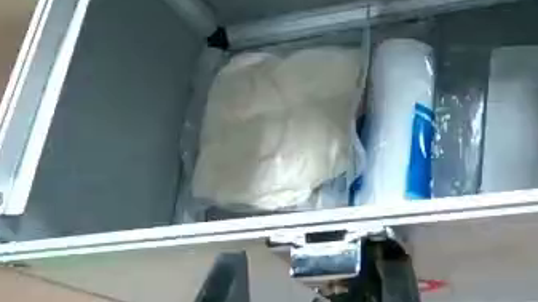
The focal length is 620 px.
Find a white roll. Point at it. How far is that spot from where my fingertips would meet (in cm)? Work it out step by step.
Where the fingertips would meet: pixel (316, 281), depth ≈ 15.6 cm
White roll: pixel (399, 122), depth ≈ 26.3 cm
Ahead = object depth - fingertip depth = 26.3 - 15.6 = 10.7 cm
Right of the fingertips ≈ 3.0 cm
Down from the fingertips ≈ -3.0 cm
Straight-line distance = √(ahead² + right² + down²) = √(10.7² + 3.0² + (-3.0)²) = 11.5 cm
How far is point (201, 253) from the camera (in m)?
0.169
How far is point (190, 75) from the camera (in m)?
0.321
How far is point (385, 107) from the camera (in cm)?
26.7
